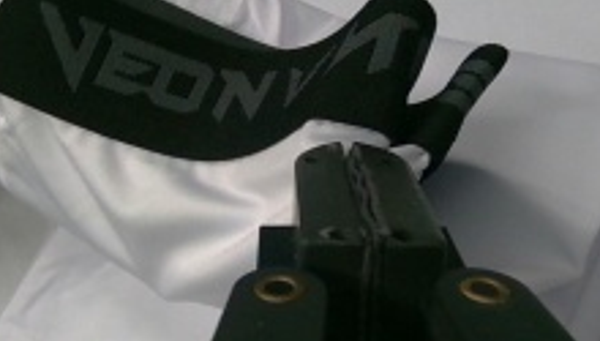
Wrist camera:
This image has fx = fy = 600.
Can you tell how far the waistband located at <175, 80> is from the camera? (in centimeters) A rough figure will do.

The range from the camera to the waistband located at <175, 80> is 17 cm.

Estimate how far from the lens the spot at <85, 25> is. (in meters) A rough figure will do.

In camera coordinates, the spot at <85, 25> has a depth of 0.18 m.

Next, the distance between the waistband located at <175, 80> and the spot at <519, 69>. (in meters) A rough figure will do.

The spot at <519, 69> lies at a distance from the waistband located at <175, 80> of about 0.11 m.

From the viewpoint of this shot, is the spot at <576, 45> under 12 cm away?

No

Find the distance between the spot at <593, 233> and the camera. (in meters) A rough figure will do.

The distance from the camera to the spot at <593, 233> is 0.15 m.

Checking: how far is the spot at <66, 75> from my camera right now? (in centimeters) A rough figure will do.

The distance between the lens and the spot at <66, 75> is 18 cm.

